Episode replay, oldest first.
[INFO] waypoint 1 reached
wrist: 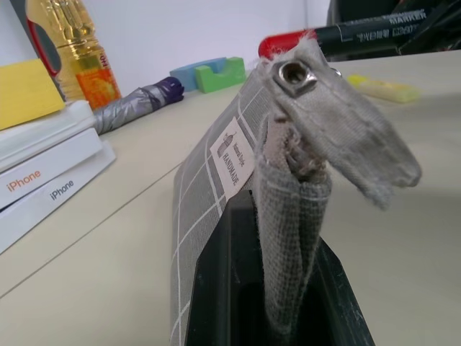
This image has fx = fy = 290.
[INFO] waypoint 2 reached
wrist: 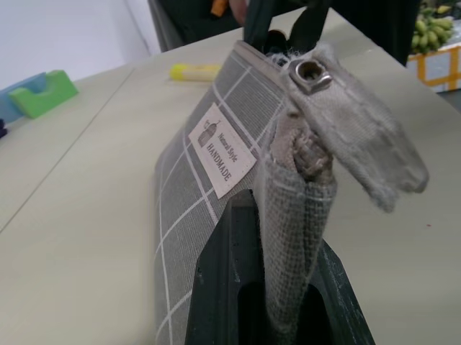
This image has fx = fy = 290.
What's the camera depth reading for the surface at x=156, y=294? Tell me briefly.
The depth of the surface at x=156, y=294 is 5.8 inches.
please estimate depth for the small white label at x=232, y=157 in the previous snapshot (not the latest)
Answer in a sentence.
Along the camera's viewing axis, the small white label at x=232, y=157 in the previous snapshot (not the latest) is 5.4 inches out.
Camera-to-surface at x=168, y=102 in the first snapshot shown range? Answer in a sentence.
The camera depth at the surface at x=168, y=102 in the first snapshot shown is 23.2 inches.
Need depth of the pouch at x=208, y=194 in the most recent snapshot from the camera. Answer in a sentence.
From where the picture was taken, the pouch at x=208, y=194 in the most recent snapshot is about 5.5 inches away.
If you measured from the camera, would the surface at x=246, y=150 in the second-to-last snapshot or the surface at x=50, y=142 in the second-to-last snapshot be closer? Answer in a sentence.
Of the surface at x=246, y=150 in the second-to-last snapshot and the surface at x=50, y=142 in the second-to-last snapshot, the one in front from the camera's view is the surface at x=246, y=150 in the second-to-last snapshot.
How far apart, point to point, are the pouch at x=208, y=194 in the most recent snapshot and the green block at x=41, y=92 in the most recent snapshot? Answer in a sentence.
A straight line from the pouch at x=208, y=194 in the most recent snapshot to the green block at x=41, y=92 in the most recent snapshot would be 23.0 inches long.
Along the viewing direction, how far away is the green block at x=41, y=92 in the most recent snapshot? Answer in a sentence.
The distance between the lens and the green block at x=41, y=92 in the most recent snapshot is 22.1 inches.
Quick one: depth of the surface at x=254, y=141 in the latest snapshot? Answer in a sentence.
The distance between the lens and the surface at x=254, y=141 in the latest snapshot is 4.9 inches.
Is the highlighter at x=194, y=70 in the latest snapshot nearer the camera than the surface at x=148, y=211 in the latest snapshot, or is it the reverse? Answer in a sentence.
Between the highlighter at x=194, y=70 in the latest snapshot and the surface at x=148, y=211 in the latest snapshot, the one closer to the camera is the surface at x=148, y=211 in the latest snapshot.
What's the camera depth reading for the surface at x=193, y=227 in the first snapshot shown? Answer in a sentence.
Looking through the camera, the surface at x=193, y=227 in the first snapshot shown is about 5.7 inches away.
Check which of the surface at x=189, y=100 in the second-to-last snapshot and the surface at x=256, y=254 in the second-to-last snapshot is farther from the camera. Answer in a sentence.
Of the pair the surface at x=189, y=100 in the second-to-last snapshot and the surface at x=256, y=254 in the second-to-last snapshot, the one farther out is the surface at x=189, y=100 in the second-to-last snapshot.
